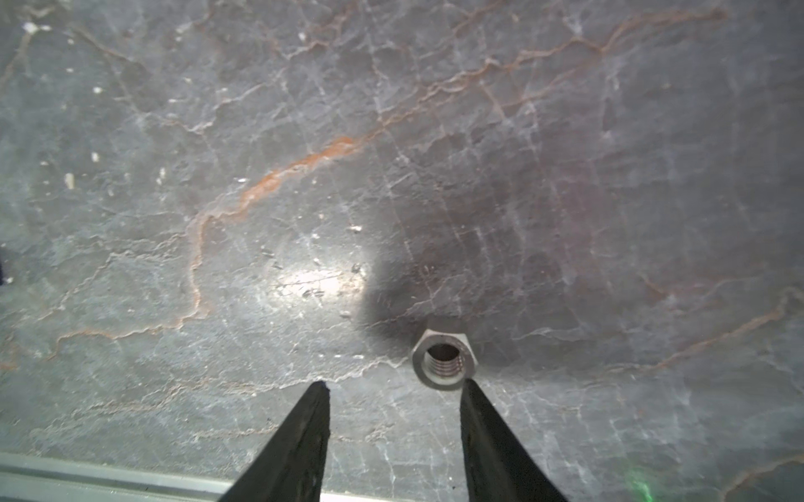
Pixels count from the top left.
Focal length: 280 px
**Suppose the aluminium rail near (87, 473) stays put and the silver nut near (443, 363) is blown away from it. Would the silver nut near (443, 363) drift to the right in the photo?**
yes

**In a mirror-image copy of the picture, is the silver nut near (443, 363) farther right than the aluminium rail near (87, 473)?**
no

**Rotate this image 180 degrees: would the aluminium rail near (87, 473) then appear lower than the silver nut near (443, 363)?**
no

**With focus locked on the aluminium rail near (87, 473), does the silver nut near (443, 363) sit in front of the focus or behind the focus?**
in front of the focus

**To bring the camera into contact with one of the silver nut near (443, 363) or the aluminium rail near (87, 473), which needs less travel?**
the silver nut

